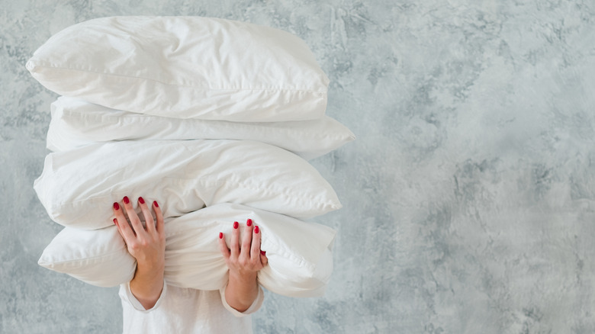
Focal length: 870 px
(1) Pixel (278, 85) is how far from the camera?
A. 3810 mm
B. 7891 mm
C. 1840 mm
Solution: C.
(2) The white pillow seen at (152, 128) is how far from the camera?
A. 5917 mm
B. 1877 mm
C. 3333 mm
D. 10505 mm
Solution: B.
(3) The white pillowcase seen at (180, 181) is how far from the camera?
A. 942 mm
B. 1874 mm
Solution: B.
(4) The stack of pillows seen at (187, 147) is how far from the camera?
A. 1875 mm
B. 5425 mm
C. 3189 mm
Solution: A.
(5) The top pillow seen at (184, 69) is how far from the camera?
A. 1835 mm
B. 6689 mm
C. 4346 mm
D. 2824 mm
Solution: A.
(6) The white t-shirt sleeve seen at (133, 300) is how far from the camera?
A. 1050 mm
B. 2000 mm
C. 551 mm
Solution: B.
